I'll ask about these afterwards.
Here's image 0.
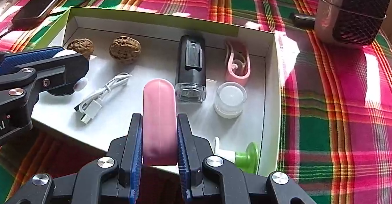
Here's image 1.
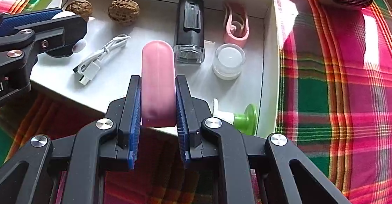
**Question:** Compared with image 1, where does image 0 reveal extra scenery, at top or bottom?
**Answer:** Top.

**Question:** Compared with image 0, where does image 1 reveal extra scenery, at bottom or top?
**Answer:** Bottom.

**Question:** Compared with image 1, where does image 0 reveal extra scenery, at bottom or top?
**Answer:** Top.

